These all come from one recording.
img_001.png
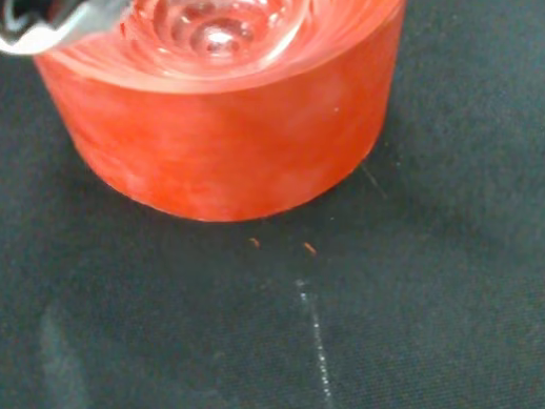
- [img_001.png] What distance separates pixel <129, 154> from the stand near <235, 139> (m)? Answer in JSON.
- {"answer_m": 0.03}
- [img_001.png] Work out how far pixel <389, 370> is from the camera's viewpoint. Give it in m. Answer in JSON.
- {"answer_m": 0.14}
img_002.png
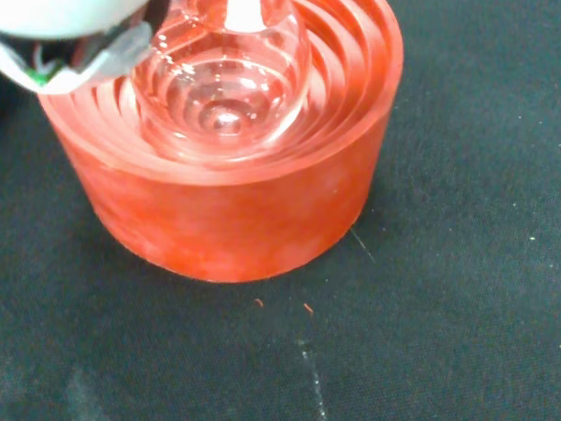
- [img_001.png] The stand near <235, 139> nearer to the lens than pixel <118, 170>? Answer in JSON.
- {"answer": true}
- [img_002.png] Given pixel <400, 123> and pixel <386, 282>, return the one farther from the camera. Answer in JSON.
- {"answer": "pixel <400, 123>"}
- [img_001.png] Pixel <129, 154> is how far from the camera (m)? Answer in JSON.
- {"answer_m": 0.15}
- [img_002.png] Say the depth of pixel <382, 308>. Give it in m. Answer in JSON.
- {"answer_m": 0.16}
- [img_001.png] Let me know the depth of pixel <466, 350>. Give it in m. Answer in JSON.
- {"answer_m": 0.14}
